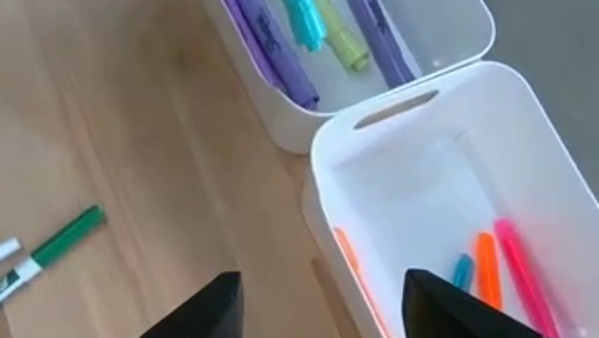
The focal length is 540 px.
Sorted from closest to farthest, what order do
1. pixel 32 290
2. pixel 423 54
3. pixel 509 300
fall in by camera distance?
pixel 32 290, pixel 509 300, pixel 423 54

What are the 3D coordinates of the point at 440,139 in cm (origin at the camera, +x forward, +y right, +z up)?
(37.0, 9.4, 2.0)

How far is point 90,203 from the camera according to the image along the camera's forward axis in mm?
327

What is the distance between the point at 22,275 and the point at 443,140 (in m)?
0.278

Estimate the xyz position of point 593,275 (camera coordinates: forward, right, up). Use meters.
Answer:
(0.313, 0.169, -0.062)

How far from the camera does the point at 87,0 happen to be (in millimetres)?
373

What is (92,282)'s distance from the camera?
31.1 cm

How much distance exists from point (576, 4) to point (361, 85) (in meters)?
1.487

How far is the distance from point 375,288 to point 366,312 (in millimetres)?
46

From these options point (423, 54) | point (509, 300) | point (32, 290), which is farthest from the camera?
point (423, 54)

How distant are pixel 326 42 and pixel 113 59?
0.147 metres

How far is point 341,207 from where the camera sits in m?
0.350

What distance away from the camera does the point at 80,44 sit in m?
0.361

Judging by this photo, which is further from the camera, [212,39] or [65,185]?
[212,39]

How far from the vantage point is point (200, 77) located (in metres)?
0.368

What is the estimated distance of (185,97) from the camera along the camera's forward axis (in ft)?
1.187

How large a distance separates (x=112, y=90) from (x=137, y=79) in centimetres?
1.8

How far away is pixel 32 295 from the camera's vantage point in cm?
30.2

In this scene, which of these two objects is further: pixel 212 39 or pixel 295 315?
pixel 212 39

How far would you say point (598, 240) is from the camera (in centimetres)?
30.2

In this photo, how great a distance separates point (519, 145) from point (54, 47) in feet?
1.000

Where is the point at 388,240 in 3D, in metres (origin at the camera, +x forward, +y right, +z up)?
(0.348, 0.057, -0.046)

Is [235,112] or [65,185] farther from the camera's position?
[235,112]
